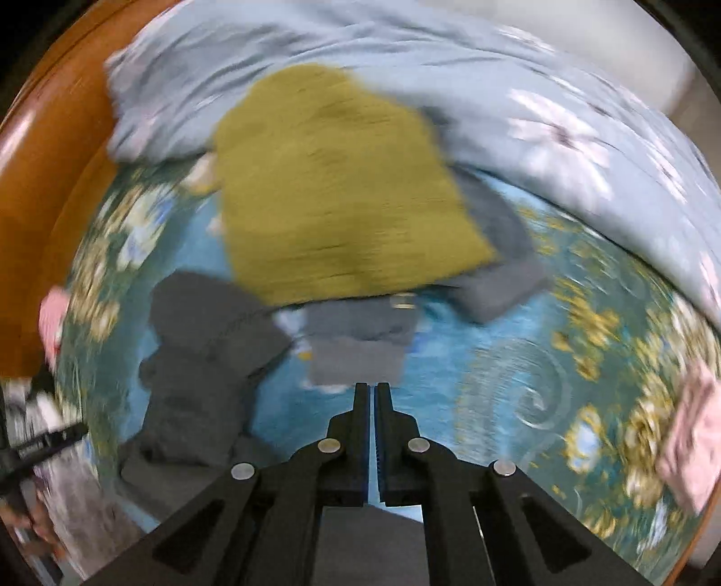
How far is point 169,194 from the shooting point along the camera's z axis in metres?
0.421

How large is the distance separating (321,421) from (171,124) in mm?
589

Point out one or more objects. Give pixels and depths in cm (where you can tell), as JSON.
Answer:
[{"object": "pink cloth", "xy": [694, 433]}, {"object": "olive knitted garment", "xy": [333, 180], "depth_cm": 26.7}, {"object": "trousers", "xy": [202, 356]}, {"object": "pale blue quilt", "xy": [496, 90], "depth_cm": 31.6}]

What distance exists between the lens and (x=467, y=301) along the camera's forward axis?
0.928 ft

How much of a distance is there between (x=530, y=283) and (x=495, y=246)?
0.059 meters

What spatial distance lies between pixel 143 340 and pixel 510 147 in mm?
669

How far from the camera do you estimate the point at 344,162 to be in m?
0.265

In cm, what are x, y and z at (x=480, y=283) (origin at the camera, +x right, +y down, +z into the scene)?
(12.4, -3.0, 27.7)

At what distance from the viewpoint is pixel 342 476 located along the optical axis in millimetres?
75

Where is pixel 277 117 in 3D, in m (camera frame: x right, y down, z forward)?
(-0.112, -0.251, 0.280)

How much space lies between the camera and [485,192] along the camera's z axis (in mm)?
310

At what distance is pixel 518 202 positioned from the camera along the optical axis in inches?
13.10

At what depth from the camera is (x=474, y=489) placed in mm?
66

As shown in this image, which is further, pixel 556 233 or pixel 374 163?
pixel 556 233

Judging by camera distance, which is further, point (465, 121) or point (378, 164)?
point (465, 121)

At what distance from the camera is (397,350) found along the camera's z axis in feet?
0.990

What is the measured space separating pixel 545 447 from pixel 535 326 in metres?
0.154
